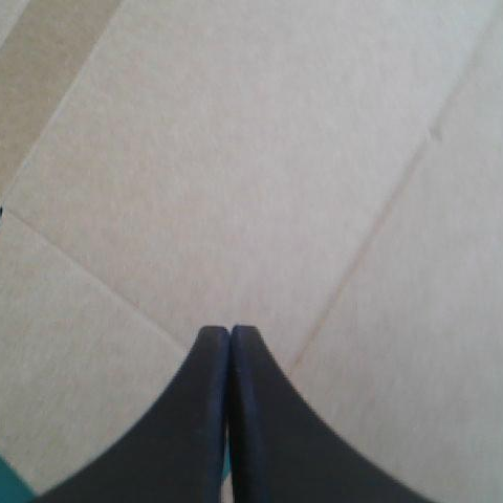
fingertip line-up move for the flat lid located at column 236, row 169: Right: 0.005 m, then up: 0.007 m
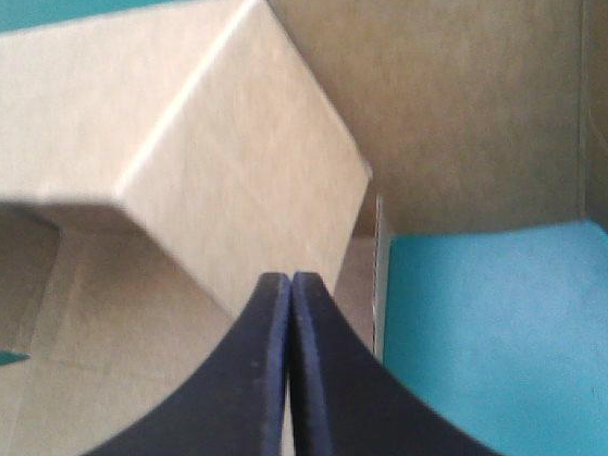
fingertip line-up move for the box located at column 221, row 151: Left: 0.024 m, then up: 0.013 m
